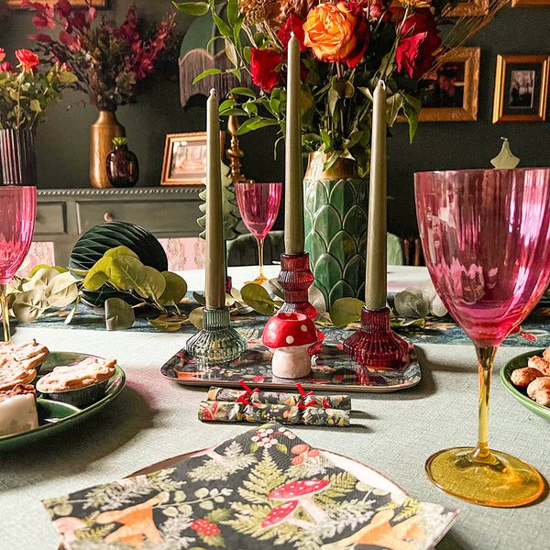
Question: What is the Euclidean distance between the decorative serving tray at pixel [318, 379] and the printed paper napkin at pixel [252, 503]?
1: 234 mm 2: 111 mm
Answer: 1: 234 mm

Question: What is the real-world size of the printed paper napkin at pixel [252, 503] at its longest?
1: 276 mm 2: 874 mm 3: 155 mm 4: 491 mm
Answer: 1: 276 mm

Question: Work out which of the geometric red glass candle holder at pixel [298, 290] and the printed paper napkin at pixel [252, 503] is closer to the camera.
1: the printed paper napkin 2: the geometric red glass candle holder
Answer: 1: the printed paper napkin

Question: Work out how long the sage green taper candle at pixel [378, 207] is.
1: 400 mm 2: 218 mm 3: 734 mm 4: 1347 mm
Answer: 2: 218 mm

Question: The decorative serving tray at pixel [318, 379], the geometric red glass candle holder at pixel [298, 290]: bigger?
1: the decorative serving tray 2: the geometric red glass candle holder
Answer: 1: the decorative serving tray

